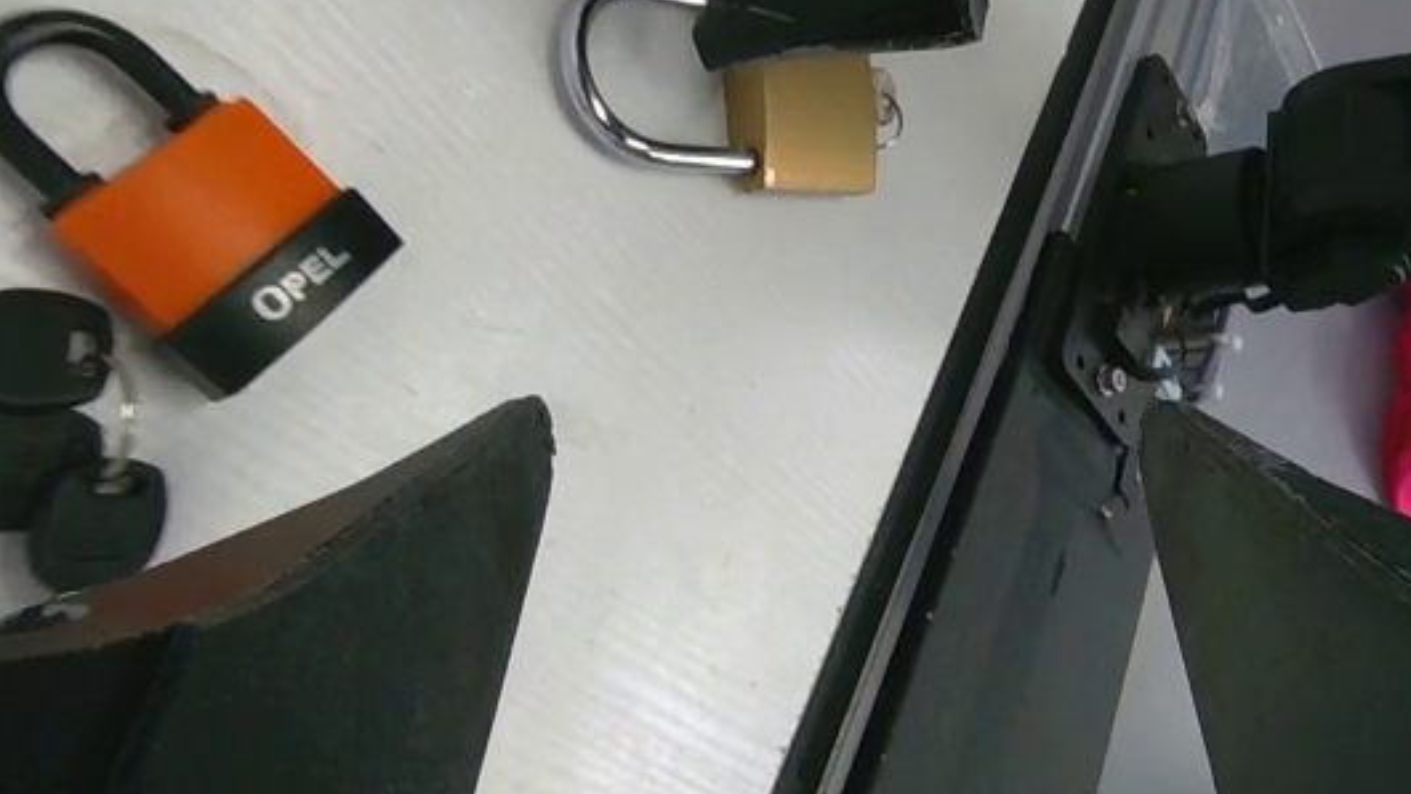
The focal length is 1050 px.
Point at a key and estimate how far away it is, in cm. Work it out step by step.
Location: (54, 337)
Edges: (55, 291), (55, 408)
Apparent span = 408 - 291 = 117 px
Physical span ~ 2.1 cm
Distance = focal length * physical span / apparent span = 1050 * 2.1 / 117 = 18.8 cm
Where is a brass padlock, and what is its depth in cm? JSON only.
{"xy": [810, 118], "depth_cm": 32.0}
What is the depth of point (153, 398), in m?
0.196
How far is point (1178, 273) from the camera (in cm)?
45.8
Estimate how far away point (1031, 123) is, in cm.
45.0
